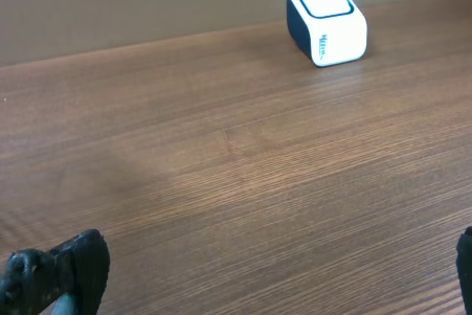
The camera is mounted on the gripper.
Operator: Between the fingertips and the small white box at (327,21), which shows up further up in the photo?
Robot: the small white box at (327,21)
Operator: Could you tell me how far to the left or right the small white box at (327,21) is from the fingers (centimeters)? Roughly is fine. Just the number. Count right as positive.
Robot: 6
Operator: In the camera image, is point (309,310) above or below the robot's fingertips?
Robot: below
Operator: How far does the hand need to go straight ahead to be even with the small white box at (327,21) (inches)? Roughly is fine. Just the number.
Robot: 16
